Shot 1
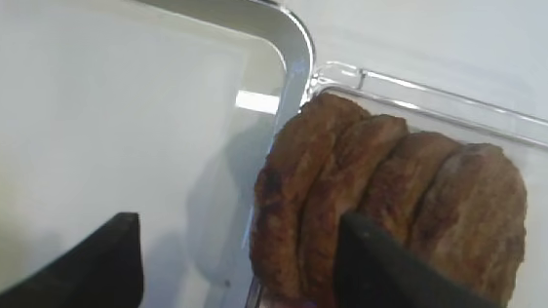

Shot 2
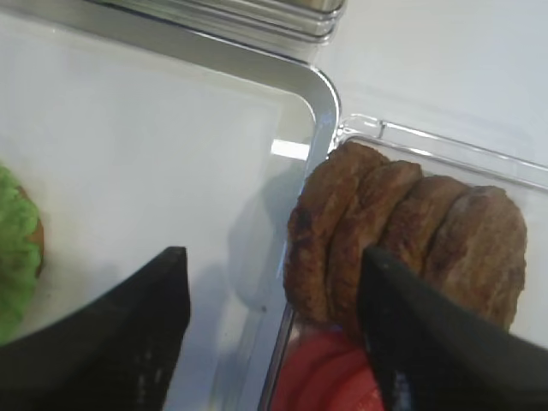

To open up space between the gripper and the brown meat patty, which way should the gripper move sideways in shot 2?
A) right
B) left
B
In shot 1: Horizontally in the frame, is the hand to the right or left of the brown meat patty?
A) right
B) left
B
